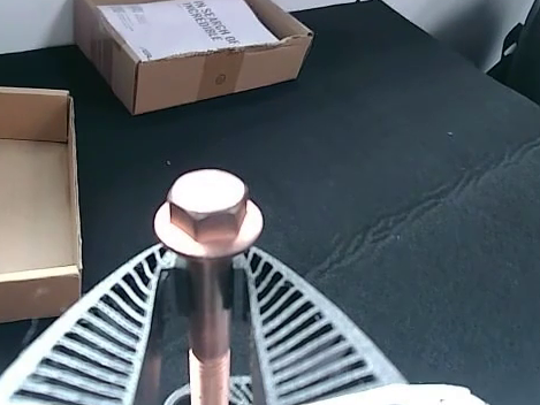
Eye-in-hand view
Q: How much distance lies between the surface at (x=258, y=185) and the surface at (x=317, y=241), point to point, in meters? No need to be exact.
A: Approximately 0.09 meters.
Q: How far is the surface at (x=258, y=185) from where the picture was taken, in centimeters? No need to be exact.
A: Approximately 51 centimeters.
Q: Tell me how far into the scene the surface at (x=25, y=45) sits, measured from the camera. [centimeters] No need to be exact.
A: Approximately 56 centimeters.
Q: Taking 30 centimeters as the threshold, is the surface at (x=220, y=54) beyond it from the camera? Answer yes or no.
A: Yes.
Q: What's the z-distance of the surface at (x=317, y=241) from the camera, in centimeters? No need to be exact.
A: Approximately 46 centimeters.
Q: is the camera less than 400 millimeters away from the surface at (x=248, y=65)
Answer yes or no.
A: No.
